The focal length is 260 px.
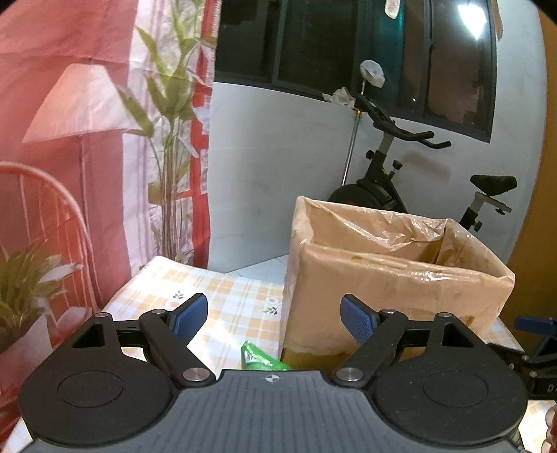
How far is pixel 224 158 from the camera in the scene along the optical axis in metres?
1.13

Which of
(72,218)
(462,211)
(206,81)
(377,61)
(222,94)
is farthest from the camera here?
(377,61)

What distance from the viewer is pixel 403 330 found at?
0.270 ft

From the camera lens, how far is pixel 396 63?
1394 mm

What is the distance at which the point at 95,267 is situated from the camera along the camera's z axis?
41.2 cm

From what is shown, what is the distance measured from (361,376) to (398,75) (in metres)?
1.98

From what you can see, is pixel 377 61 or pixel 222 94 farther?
pixel 377 61

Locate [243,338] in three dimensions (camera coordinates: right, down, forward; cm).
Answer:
(-4.7, 16.8, 40.3)

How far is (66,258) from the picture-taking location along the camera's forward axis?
333 millimetres

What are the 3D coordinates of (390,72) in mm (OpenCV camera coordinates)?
(832, -1151, 1436)

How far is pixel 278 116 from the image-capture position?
1.23 m

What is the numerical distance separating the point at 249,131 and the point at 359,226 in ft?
3.02

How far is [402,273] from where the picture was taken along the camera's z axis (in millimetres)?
223

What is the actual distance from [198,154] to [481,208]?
4.268 ft

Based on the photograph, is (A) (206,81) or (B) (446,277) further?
(A) (206,81)

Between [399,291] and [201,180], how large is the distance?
682mm

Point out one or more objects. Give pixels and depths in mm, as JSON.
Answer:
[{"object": "tan cardboard box", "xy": [393, 279], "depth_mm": 226}, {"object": "green snack packet", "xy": [259, 359], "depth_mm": 265}, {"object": "checked tablecloth", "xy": [223, 296], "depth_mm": 493}]

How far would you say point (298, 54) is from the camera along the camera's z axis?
1.28 metres
